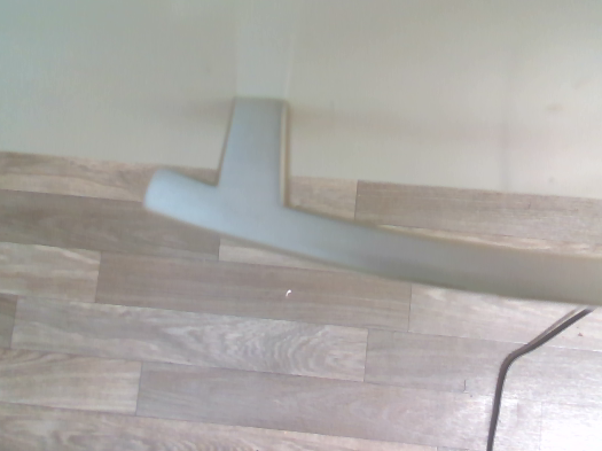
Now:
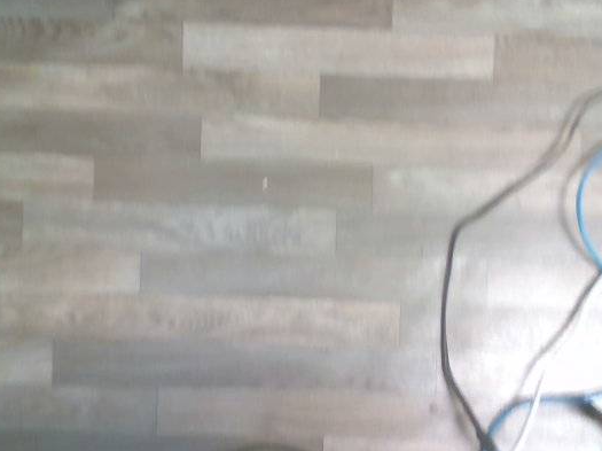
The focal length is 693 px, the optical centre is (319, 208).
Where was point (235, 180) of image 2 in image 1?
[255, 288]
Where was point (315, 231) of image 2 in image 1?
[342, 352]
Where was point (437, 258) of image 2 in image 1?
[483, 395]
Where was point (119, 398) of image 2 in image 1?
out of view
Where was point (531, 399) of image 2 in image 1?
out of view
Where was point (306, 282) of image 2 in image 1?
[328, 413]
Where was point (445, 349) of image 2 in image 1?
out of view
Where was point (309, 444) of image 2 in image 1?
out of view
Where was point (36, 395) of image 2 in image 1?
out of view
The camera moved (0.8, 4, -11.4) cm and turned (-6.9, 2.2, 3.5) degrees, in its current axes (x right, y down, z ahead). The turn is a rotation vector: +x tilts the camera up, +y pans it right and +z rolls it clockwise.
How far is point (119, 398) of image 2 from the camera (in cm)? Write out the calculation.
Match in image 1: out of view, so can't triangulate
Estimated depth ≈ 100.0 cm
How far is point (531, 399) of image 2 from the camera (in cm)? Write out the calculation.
Match in image 1: out of view, so can't triangulate
Estimated depth ≈ 100.5 cm
